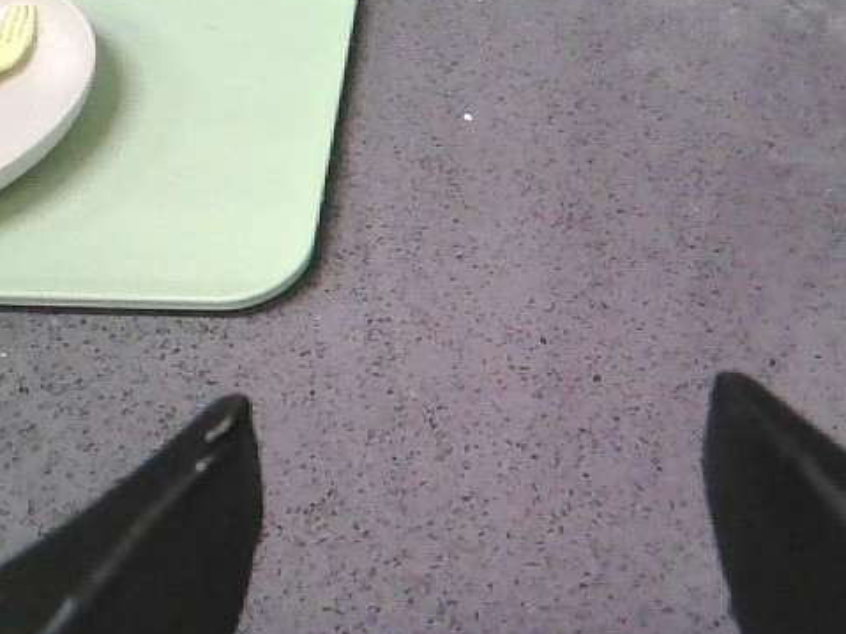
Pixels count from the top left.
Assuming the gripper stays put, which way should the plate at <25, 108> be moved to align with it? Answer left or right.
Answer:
right
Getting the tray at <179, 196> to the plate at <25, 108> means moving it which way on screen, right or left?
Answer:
left
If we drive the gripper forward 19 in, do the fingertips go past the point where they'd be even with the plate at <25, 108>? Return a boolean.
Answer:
true
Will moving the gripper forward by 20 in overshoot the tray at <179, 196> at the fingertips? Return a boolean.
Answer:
true
